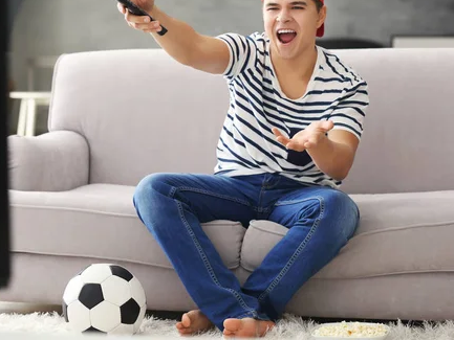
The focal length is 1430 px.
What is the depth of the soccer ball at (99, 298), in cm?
383.6
